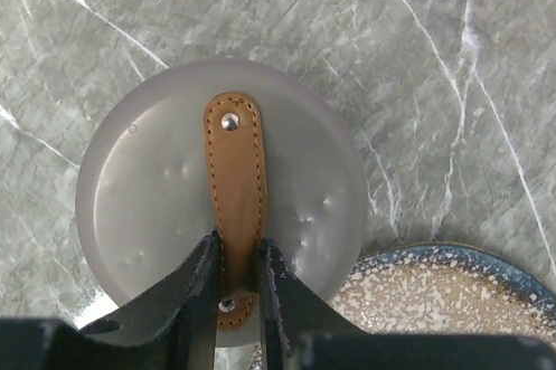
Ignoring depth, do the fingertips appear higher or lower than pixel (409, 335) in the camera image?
Higher
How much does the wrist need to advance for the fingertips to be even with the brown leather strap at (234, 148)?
0.8in
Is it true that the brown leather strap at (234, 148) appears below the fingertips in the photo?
No
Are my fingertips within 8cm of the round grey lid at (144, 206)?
Yes
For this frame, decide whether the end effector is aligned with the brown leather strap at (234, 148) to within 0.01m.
No
